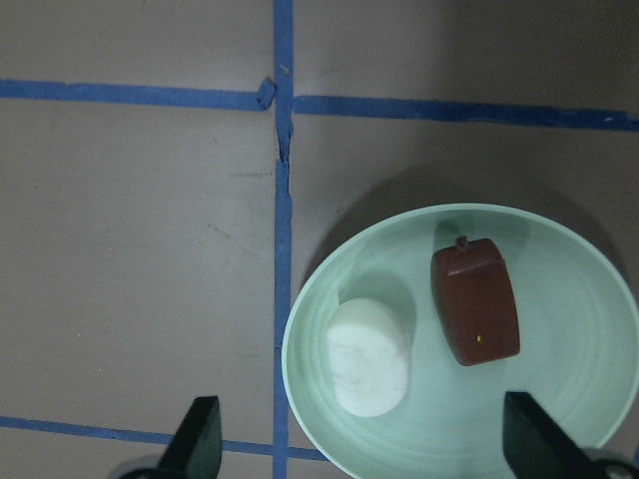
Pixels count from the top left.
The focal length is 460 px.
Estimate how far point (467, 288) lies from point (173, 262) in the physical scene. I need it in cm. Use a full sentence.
The direct distance between point (173, 262) and point (467, 288) works out to 17.2 centimeters.
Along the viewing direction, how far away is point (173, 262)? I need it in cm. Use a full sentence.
Seen from the camera, point (173, 262) lies at a depth of 28.4 centimeters.
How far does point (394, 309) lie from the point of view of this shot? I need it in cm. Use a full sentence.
Point (394, 309) has a depth from the camera of 27.7 centimeters.
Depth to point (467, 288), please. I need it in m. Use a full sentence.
In this image, the depth of point (467, 288) is roughly 0.226 meters.
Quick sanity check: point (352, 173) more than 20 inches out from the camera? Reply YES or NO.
NO
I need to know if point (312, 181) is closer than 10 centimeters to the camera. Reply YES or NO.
NO
